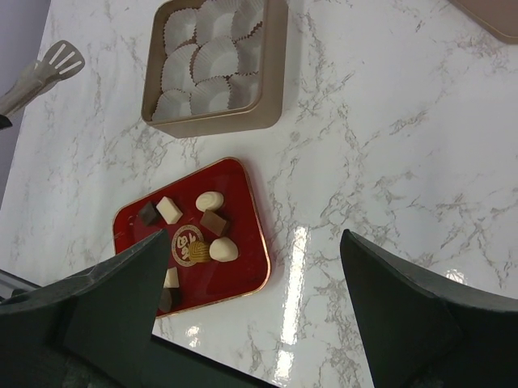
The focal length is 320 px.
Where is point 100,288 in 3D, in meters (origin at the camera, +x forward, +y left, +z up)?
(0.085, 0.042, -0.025)

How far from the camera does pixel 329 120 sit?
362mm

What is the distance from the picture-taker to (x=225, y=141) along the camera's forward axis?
1.399ft

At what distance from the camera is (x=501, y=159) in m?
0.279

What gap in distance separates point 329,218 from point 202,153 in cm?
20.0

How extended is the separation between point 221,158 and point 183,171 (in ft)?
0.268

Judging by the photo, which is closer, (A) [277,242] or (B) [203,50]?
(A) [277,242]

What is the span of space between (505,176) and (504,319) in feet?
0.954

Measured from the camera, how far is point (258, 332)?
1.181ft

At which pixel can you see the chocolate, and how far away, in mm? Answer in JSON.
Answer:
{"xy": [210, 200], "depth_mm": 404}

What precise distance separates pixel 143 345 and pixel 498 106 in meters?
0.343

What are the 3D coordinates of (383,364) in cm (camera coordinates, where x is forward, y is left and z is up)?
(9.8, -4.0, -5.3)

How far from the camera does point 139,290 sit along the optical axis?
0.364 ft

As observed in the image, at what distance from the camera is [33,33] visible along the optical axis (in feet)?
2.482

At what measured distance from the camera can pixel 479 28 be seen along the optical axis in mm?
305

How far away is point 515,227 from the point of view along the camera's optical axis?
0.875 ft

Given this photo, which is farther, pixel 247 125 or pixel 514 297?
pixel 247 125

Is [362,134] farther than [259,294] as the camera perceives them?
No
